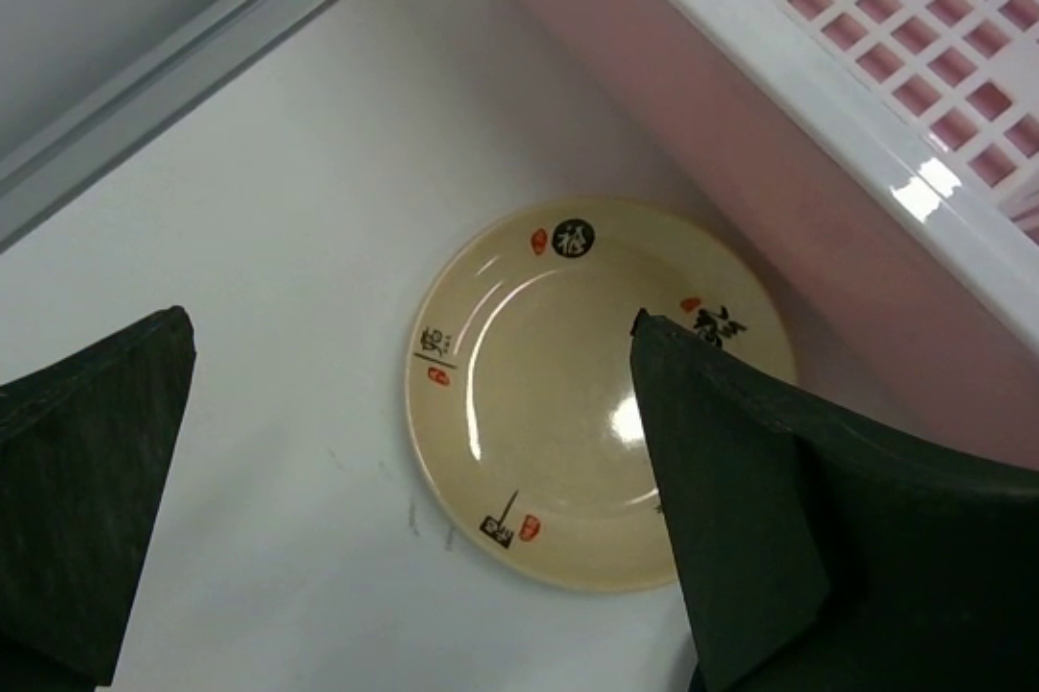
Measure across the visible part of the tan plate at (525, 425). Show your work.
True span ≈ 14.9 cm
Edges: (483, 547), (681, 220)
Apparent span = √((681 - 483)² + (547 - 220)²) = 382 px
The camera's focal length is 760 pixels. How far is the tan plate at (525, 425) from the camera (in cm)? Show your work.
Distance from the camera = focal length · true span / apparent span = 760 · 14.9 / 382 = 29.6 cm
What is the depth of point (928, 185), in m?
0.166
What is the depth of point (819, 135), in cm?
17.3
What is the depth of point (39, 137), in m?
0.388
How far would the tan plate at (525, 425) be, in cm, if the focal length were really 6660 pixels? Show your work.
Distance from the camera = focal length · true span / apparent span = 6660 · 14.9 / 382 = 259.8 cm
